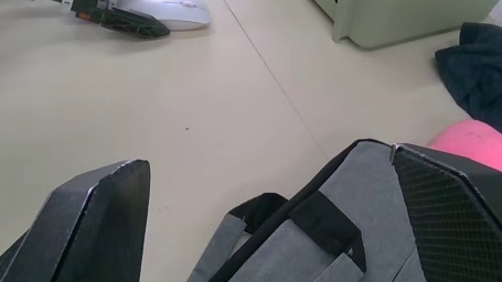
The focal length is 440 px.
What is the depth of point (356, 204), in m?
0.326
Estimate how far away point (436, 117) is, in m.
0.478
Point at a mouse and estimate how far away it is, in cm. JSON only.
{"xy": [179, 10], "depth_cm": 49.5}
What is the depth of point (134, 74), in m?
0.443
